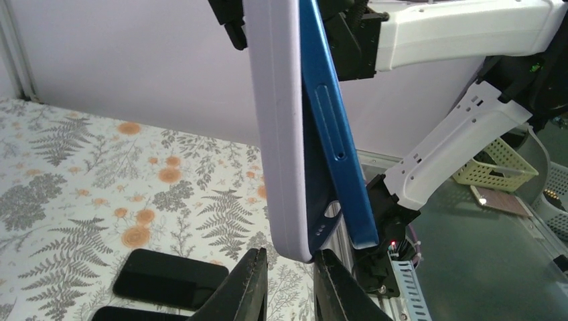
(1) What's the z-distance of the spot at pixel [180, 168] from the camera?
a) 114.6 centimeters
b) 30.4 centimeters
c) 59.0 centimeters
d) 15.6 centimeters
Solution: c)
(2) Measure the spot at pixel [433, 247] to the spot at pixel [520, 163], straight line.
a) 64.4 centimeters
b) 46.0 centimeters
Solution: b)
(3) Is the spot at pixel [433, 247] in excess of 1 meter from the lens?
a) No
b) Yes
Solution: a)
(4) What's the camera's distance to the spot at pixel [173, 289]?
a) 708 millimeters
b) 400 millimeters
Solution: b)
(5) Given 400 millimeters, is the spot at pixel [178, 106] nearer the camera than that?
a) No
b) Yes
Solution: a)
